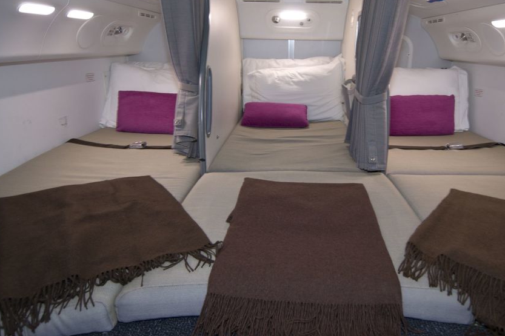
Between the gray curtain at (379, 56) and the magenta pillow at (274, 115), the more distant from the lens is the magenta pillow.
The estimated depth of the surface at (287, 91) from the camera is 2.4 m.
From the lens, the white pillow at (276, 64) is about 2.6 m away.
